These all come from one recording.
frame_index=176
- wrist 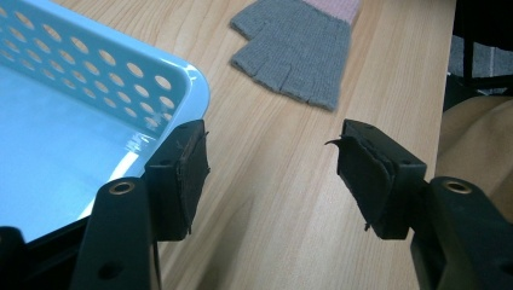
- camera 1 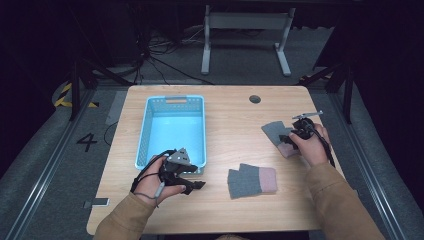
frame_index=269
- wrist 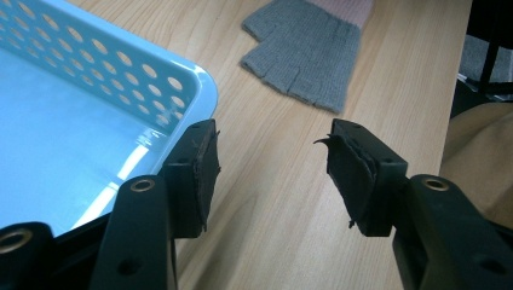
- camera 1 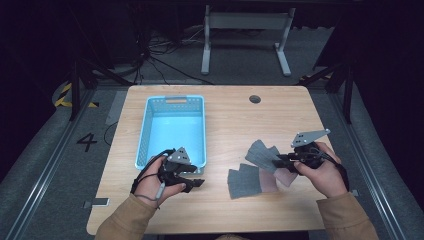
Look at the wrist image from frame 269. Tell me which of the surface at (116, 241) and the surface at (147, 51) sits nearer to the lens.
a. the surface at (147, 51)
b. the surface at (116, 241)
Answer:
b. the surface at (116, 241)
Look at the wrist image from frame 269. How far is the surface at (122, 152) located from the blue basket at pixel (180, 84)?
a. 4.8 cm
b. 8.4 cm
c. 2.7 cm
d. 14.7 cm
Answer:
b. 8.4 cm
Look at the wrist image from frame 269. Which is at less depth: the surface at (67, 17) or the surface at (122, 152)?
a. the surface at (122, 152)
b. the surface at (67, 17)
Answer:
b. the surface at (67, 17)
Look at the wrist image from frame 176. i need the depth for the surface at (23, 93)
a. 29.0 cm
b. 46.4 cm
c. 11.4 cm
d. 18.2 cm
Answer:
d. 18.2 cm
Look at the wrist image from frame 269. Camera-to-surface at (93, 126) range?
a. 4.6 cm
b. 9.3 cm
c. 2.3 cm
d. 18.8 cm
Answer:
d. 18.8 cm
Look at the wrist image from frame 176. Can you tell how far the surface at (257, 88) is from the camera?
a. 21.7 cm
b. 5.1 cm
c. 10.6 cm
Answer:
a. 21.7 cm
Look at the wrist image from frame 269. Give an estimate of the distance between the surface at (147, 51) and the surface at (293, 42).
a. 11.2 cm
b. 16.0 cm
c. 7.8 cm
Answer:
b. 16.0 cm
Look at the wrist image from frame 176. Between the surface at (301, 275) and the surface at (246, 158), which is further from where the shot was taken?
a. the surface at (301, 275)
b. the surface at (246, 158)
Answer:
b. the surface at (246, 158)
